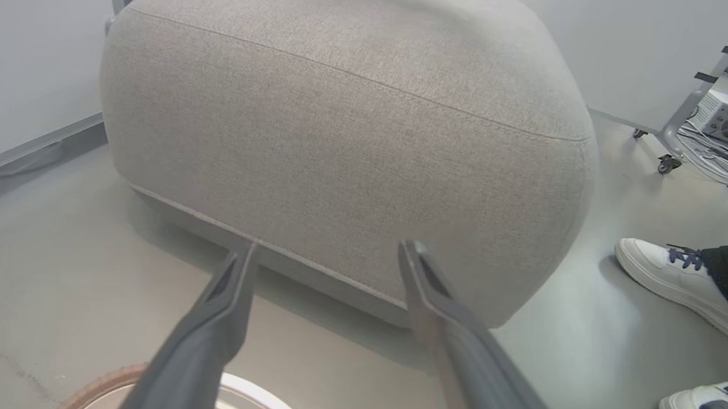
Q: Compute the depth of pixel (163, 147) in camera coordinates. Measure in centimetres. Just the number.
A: 37.0
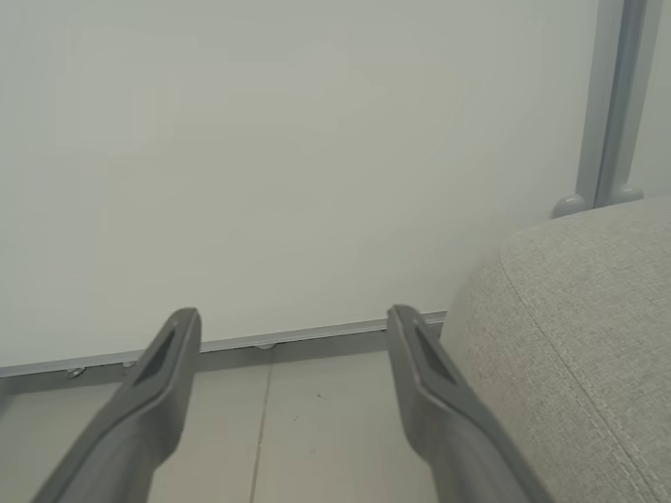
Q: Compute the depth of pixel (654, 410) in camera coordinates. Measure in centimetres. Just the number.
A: 20.5
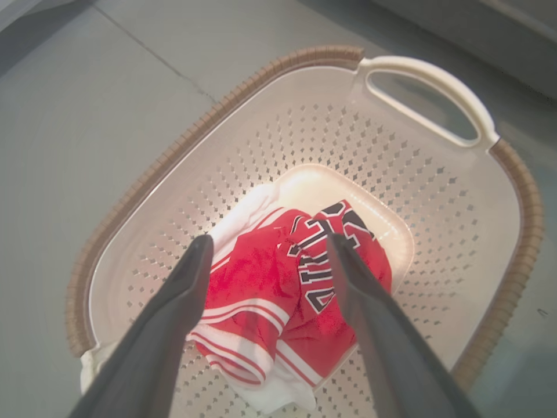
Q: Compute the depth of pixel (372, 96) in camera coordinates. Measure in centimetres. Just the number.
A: 22.4
